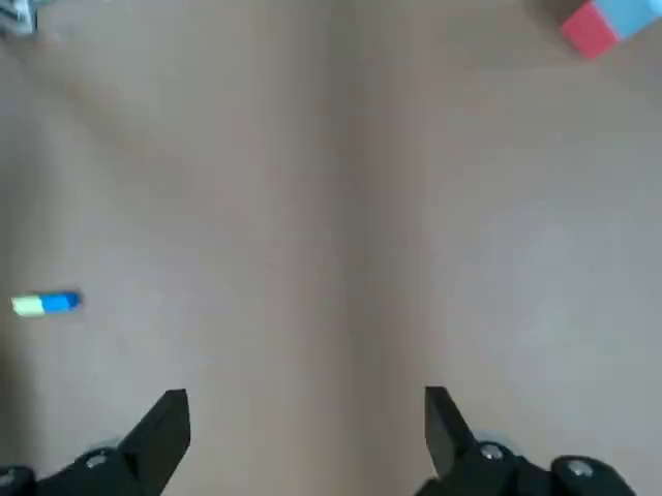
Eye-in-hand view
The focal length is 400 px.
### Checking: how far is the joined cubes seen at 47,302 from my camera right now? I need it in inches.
around 22.5 in

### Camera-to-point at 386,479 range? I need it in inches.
around 22.1 in

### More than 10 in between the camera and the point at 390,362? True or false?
true

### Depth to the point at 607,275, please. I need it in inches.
around 20.7 in

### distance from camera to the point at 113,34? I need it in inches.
around 22.0 in

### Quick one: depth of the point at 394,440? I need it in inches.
around 22.0 in

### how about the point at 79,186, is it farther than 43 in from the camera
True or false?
false

